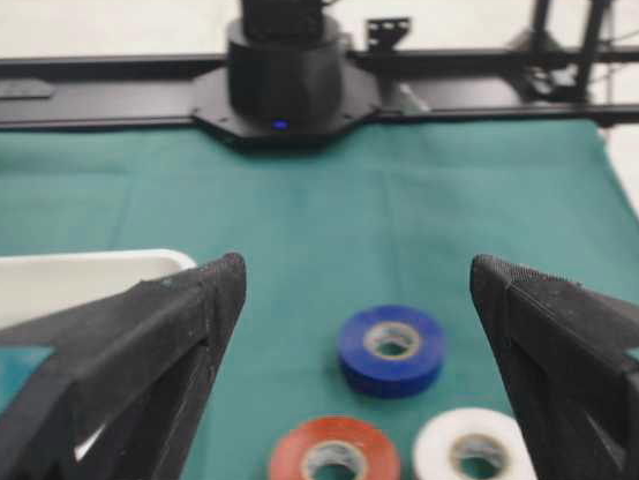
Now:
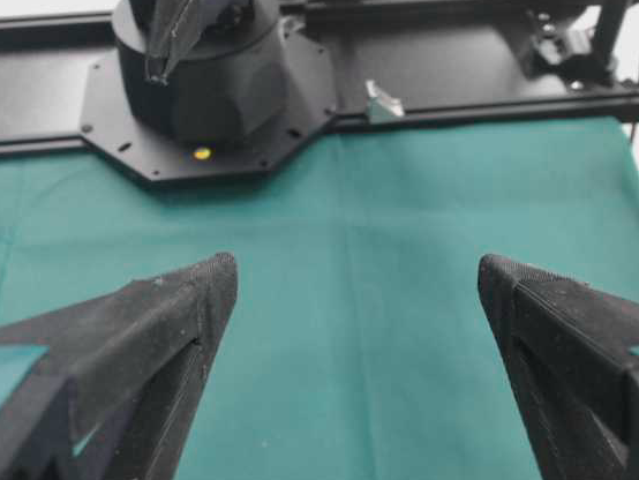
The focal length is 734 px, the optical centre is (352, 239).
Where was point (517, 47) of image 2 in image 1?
[517, 85]
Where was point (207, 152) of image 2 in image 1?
[283, 124]
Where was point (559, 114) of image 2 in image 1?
[548, 118]
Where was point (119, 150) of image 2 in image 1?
[219, 121]
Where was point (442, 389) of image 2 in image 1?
[455, 259]
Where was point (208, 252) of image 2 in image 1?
[282, 183]
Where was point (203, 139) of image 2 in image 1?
[281, 116]
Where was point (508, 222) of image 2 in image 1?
[507, 175]
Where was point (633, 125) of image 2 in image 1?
[606, 128]
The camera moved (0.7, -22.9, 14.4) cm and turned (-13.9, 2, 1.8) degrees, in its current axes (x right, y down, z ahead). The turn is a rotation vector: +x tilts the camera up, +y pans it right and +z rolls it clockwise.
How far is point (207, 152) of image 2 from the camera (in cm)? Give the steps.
In image 1: (283, 124)
Lens distortion: small
Without the rotation = (283, 124) rotated by (13.9, -2, -1.8) degrees = (244, -68)
Shift in y = -68 - 152 = -220 px
Pixels from centre = -68 - 239 = -307 px
Depth = (focal length * move down - pixels from centre * move ahead) / shift = (734 * (-22.9) - (-307) * 14.4) / (-220) = (-16808.6 - (-4420.8)) / (-220) = -12387.8 / (-220) = 56.3 cm
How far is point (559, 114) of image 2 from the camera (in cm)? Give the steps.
In image 1: (548, 118)
Lens distortion: small
Without the rotation = (548, 118) rotated by (13.9, -2, -1.8) degrees = (527, -81)
Shift in y = -81 - 114 = -195 px
Pixels from centre = -81 - 239 = -320 px
Depth = (focal length * move down - pixels from centre * move ahead) / shift = (734 * (-22.9) - (-320) * 14.4) / (-195) = (-16808.6 - (-4608)) / (-195) = -12200.6 / (-195) = 62.6 cm
